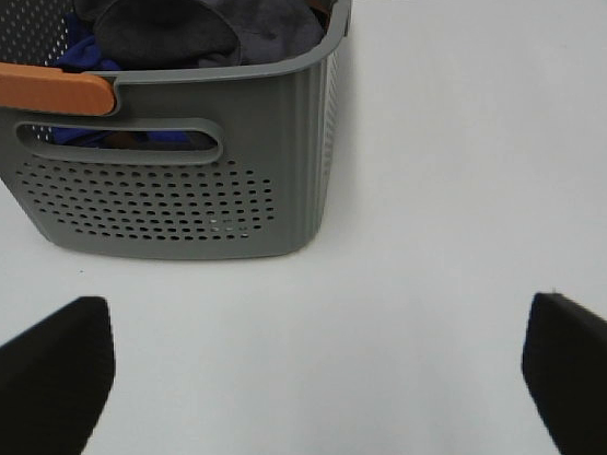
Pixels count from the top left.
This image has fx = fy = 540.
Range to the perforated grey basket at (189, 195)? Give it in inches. 14.3 inches
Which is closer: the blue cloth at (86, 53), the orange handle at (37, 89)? the orange handle
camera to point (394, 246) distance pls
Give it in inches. 17.5 inches
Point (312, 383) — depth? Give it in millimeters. 376 millimeters
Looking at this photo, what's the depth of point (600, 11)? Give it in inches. 26.0 inches
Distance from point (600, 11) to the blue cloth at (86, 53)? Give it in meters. 0.607 meters
